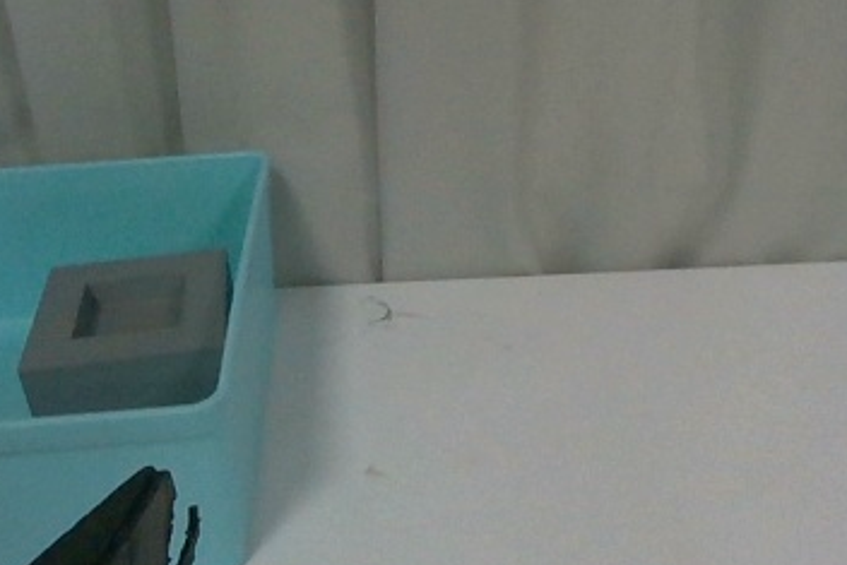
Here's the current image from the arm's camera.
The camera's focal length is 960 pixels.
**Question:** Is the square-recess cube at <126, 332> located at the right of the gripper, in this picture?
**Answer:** no

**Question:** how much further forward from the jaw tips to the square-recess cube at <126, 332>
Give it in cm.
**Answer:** approx. 30.0 cm

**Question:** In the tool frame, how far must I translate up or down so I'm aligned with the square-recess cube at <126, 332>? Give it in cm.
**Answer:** 18.7 cm down

